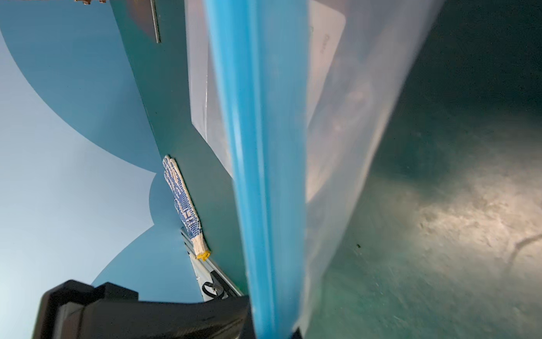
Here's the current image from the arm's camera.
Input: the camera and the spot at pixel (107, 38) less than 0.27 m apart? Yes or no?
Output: No.
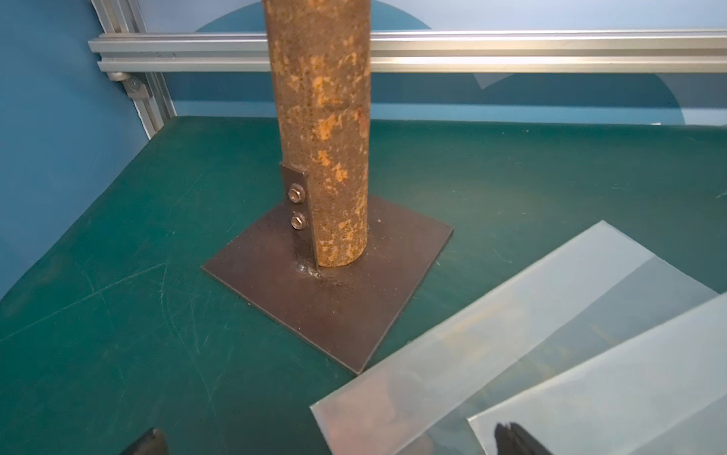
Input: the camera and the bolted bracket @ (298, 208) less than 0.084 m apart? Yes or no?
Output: No.
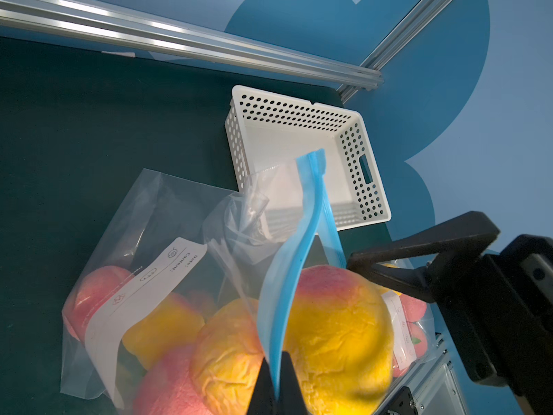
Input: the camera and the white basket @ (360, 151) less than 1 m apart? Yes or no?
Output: Yes.
